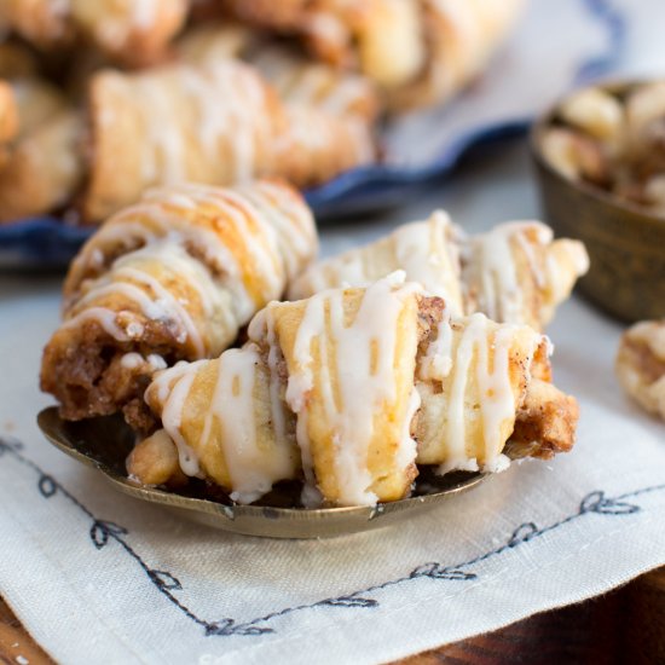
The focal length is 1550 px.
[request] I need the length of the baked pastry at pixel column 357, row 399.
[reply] 72 millimeters.
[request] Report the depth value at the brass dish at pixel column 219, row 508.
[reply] 264 millimeters.
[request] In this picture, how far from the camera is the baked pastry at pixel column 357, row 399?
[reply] 255 millimeters.
